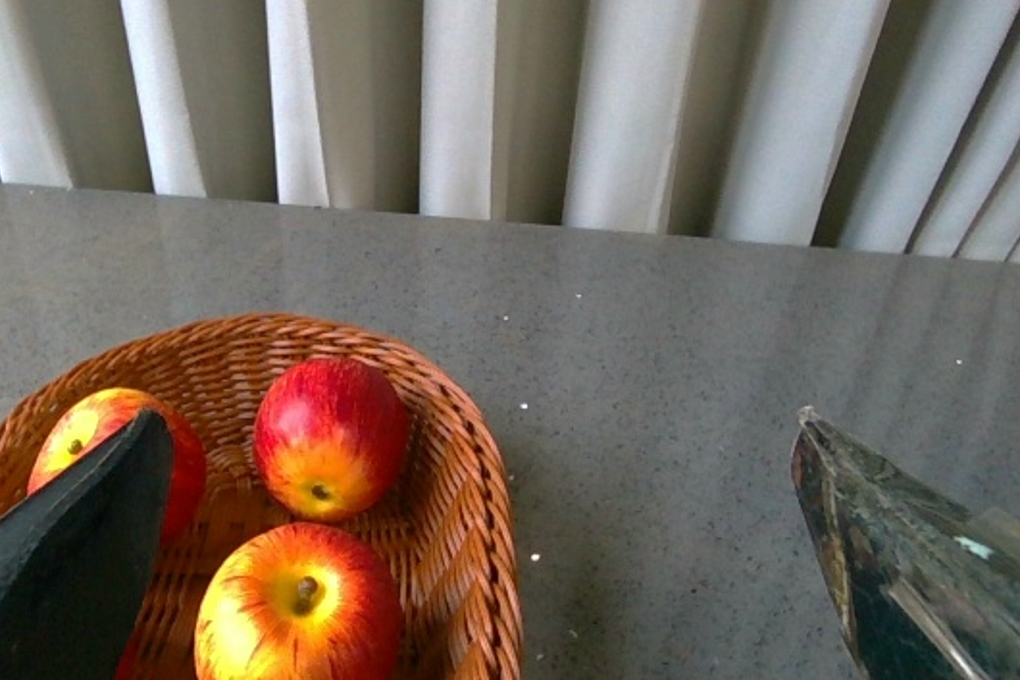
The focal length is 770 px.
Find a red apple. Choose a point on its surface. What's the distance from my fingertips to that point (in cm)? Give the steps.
Where the fingertips would meet: pixel (471, 438), depth ≈ 10.2 cm
Red apple: pixel (301, 611), depth ≈ 25.5 cm
Ahead = object depth − fingertip depth = 25.5 − 10.2 = 15.3 cm
Right of the fingertips ≈ -4.3 cm
Down from the fingertips ≈ 9.1 cm
Total distance = √(ahead² + right² + down²) = √(15.3² + (-4.3)² + 9.1²) = 18.3 cm
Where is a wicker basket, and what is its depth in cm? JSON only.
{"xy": [441, 530], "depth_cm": 33.8}
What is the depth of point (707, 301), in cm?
57.4
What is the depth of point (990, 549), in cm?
7.2
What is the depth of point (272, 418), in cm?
34.3
